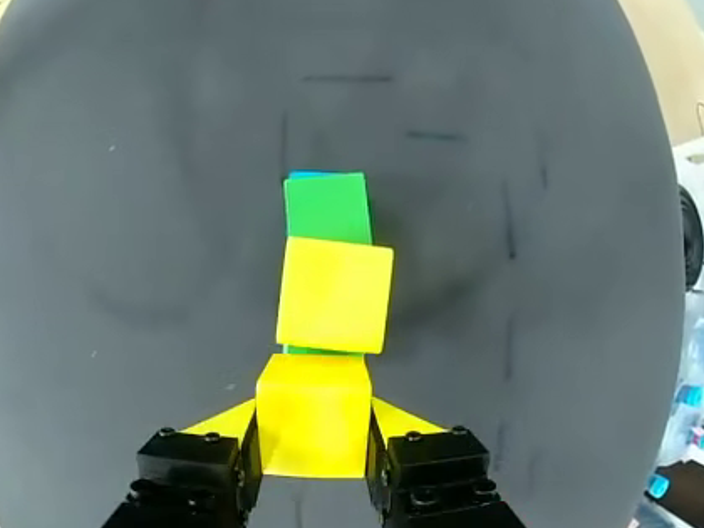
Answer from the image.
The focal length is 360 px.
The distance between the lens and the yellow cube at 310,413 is 3.4 inches.
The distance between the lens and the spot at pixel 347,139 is 7.4 inches.
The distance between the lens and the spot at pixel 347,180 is 5.1 inches.
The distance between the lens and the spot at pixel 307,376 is 3.7 inches.
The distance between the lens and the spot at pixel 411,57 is 7.6 inches.
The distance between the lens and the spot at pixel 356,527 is 7.1 inches.
